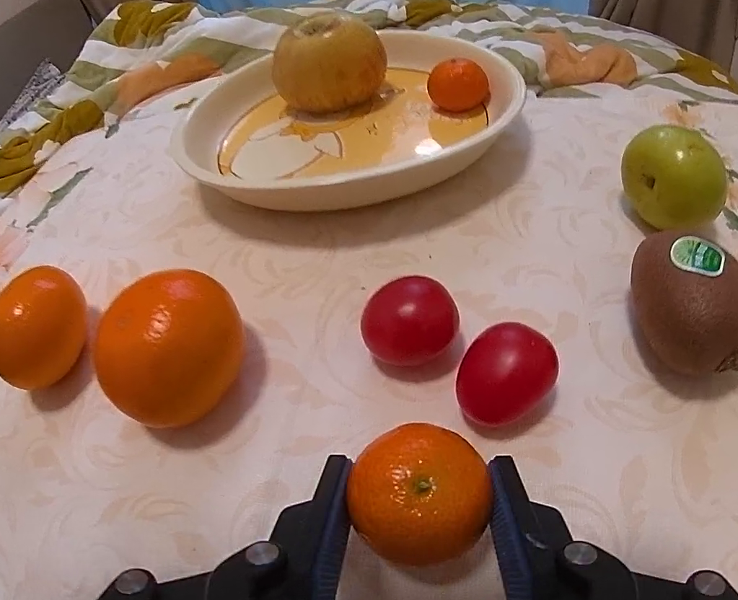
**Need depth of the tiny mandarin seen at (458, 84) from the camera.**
It's 23.3cm away.

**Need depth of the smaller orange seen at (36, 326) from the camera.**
It's 15.2cm away.

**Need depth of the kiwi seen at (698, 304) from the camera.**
It's 11.5cm away.

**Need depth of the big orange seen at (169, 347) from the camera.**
It's 13.2cm away.

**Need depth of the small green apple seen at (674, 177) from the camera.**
It's 15.6cm away.

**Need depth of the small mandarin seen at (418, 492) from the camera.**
It's 9.4cm away.

